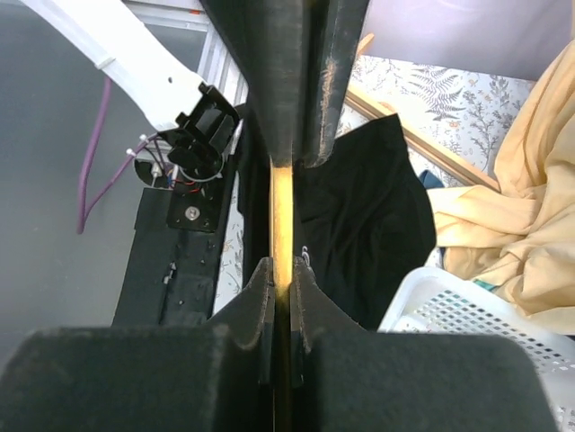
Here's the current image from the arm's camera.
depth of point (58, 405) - 0.03 m.
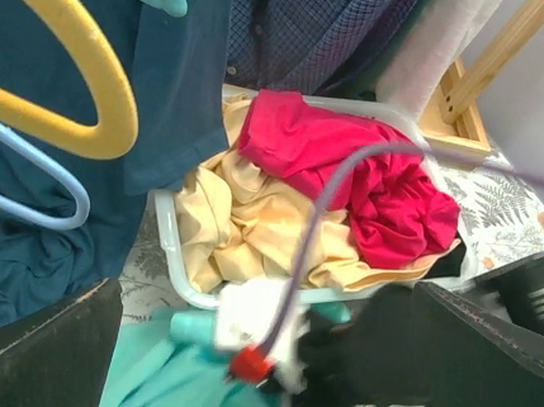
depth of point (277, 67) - 0.65 m.
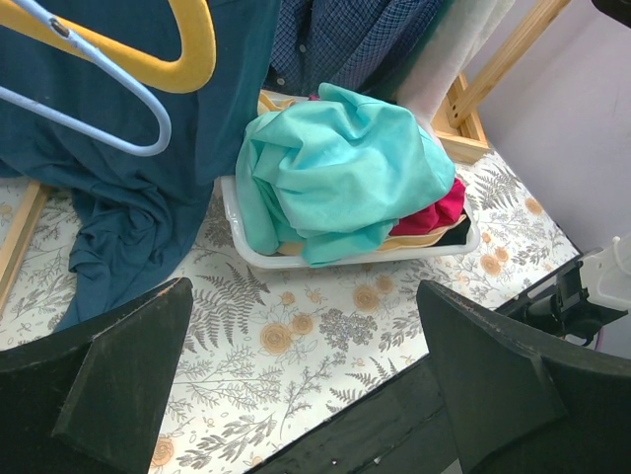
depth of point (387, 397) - 0.50 m.
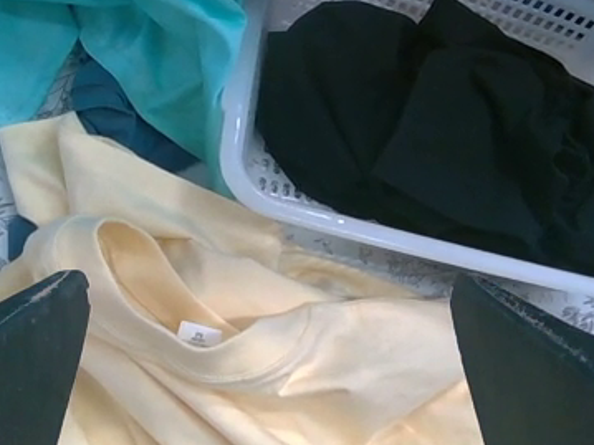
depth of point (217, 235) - 0.41 m.
